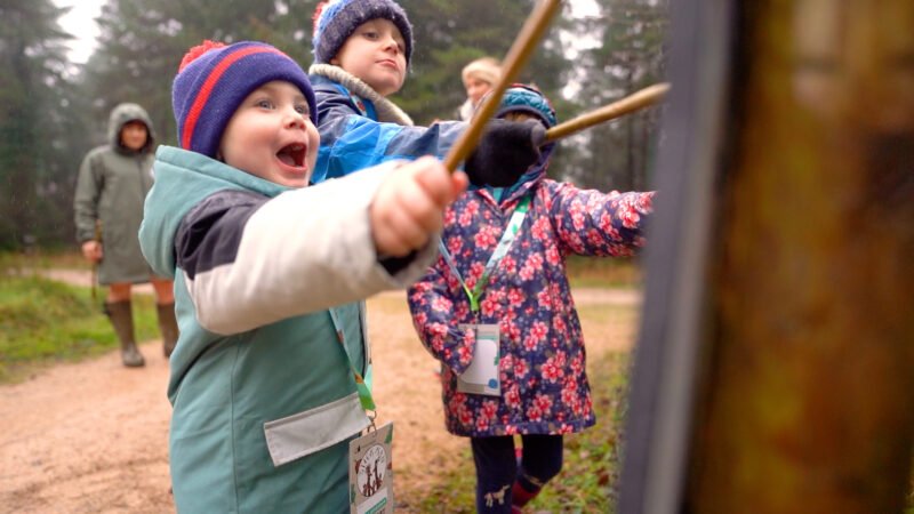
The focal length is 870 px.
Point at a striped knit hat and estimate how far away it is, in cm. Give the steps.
Pixel: (226, 88)
Edges: (175, 115), (288, 56)
Apparent size = √((288 - 175)² + (115 - 56)²) = 127 px
Real size ≈ 18.8 cm
Distance = focal length · real size / apparent size = 870 · 18.8 / 127 = 128.8 cm
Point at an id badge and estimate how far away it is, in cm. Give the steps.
Pixel: (482, 363)
Edges: (479, 393), (488, 324)
Apparent size = √((488 - 479)² + (393 - 324)²) = 70 px
Real size ≈ 13.1 cm
Distance = focal length · real size / apparent size = 870 · 13.1 / 70 = 162.8 cm
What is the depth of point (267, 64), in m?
1.292
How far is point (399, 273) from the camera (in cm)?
91.2
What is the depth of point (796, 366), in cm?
81.1
